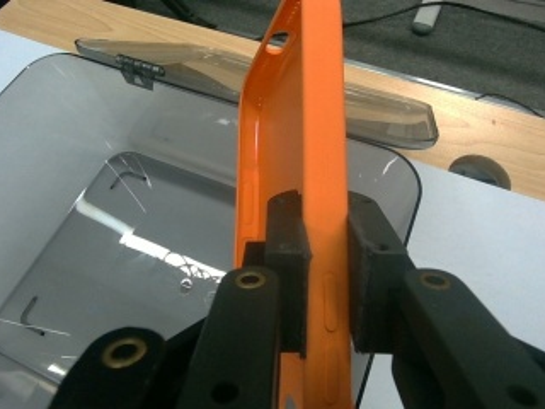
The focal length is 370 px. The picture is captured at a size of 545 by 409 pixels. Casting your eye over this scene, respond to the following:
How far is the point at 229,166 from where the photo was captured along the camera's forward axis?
294 millimetres

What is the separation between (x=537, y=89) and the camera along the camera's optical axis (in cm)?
109.7

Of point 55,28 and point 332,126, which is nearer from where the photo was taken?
point 332,126

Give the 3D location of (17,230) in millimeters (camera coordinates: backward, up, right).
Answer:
(-252, -18, -170)

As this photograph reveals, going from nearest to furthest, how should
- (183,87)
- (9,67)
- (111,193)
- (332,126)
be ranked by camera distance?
1. (332,126)
2. (183,87)
3. (111,193)
4. (9,67)

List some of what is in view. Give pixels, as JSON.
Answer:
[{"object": "orange phone case", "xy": [295, 171]}]

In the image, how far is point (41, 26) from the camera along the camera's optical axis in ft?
1.384

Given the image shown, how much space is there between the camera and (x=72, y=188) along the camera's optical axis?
0.286 metres

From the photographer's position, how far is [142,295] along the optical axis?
0.827 ft

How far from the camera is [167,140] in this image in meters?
0.309

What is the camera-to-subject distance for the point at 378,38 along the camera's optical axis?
1223mm

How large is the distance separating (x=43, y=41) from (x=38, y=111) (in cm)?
23.8

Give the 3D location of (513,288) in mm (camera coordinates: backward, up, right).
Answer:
(-236, -55, 158)

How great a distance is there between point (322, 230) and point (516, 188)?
27.5cm

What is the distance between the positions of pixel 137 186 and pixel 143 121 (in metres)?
0.063

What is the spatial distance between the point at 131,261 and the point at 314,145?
210 mm

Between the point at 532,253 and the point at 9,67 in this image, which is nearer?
the point at 532,253

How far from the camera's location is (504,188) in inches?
11.46
